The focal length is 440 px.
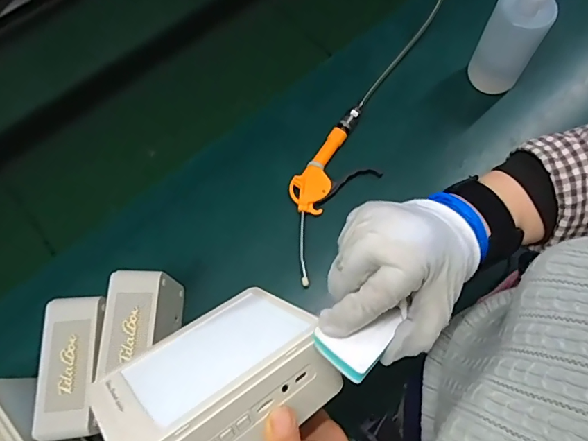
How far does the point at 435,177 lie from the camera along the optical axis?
0.630m

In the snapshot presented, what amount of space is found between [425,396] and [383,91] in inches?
17.15

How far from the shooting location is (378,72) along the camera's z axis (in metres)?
0.692

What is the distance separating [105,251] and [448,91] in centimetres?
55.2

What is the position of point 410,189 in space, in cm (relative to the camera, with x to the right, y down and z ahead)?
(16.7, -4.4, 62.1)

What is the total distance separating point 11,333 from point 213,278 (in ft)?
0.813

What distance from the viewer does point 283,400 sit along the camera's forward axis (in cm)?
27.3

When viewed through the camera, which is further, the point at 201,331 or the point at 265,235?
the point at 265,235

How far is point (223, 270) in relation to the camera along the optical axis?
60.8 centimetres

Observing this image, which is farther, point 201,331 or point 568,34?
point 568,34

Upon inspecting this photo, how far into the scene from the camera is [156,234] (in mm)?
635

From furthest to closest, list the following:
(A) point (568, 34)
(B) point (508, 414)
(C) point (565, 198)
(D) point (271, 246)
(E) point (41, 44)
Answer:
(E) point (41, 44)
(A) point (568, 34)
(D) point (271, 246)
(C) point (565, 198)
(B) point (508, 414)

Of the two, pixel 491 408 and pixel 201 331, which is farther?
pixel 201 331

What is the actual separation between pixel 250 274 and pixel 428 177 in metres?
0.286

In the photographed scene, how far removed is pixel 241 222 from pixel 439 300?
39.1cm

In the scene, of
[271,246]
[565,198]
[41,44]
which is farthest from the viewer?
[41,44]

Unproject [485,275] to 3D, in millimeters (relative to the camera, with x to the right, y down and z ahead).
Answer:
(248, 71, 556)

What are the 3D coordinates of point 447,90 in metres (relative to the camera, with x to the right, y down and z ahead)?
(0.238, -0.202, 0.672)

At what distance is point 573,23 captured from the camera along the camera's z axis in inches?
27.39

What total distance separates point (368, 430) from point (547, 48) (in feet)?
2.142

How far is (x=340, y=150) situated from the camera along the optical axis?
0.627m

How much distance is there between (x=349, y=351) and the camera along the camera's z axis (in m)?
0.270

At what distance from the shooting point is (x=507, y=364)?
0.277m
